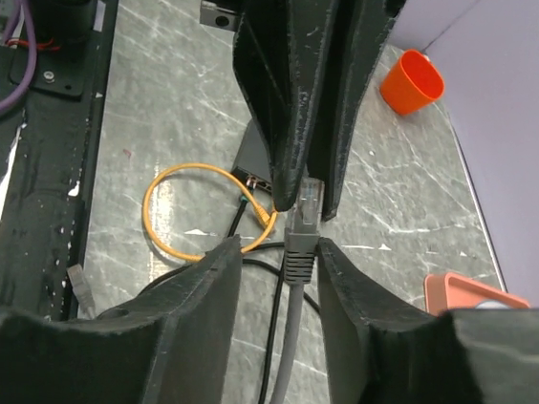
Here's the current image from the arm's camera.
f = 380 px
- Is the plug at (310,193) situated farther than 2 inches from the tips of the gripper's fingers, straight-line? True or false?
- False
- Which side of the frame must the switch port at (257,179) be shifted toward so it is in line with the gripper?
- Right
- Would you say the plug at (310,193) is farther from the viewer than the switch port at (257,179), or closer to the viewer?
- Closer
